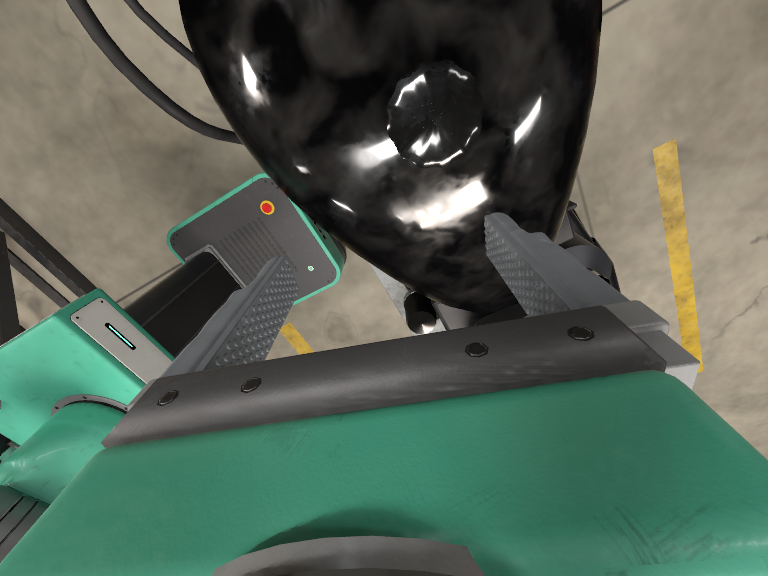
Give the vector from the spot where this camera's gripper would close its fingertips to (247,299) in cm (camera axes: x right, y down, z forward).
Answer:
(-6.1, 2.3, -4.2)

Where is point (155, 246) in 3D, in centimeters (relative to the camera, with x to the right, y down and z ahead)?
(-102.6, -18.6, 146.3)

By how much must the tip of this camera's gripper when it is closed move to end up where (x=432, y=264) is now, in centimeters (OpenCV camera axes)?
(5.5, -0.9, 19.0)

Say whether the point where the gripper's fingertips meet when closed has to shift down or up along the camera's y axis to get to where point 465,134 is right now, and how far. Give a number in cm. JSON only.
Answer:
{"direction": "up", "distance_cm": 9.5}

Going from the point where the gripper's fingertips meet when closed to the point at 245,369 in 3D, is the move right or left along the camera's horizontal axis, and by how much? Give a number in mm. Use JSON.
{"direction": "left", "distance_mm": 35}

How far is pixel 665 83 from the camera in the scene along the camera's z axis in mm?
1127

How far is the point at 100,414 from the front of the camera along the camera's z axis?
471mm

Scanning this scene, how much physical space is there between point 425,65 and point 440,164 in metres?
0.066

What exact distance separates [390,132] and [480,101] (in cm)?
6.8

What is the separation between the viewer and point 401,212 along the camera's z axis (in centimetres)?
31.6

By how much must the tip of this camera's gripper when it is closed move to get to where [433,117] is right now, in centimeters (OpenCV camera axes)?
(3.5, -10.5, 5.1)

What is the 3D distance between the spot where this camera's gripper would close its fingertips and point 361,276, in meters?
1.330

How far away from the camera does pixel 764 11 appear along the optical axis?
1.031 m

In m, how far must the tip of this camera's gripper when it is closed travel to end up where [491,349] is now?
0.124

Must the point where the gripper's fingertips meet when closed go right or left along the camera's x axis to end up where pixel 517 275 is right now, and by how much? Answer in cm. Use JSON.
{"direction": "right", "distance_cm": 5.4}

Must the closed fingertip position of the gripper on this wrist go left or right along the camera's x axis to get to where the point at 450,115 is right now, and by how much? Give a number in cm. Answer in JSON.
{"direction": "right", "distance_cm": 4.7}

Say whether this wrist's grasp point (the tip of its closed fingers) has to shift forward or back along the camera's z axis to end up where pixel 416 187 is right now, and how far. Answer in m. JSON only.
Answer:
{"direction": "forward", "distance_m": 0.112}

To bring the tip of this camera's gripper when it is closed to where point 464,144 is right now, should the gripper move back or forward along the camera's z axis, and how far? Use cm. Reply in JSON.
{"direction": "forward", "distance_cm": 6.0}

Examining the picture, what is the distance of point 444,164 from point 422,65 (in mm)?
68

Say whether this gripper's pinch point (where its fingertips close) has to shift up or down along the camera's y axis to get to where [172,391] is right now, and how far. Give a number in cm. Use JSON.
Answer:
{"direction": "down", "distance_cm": 4.3}
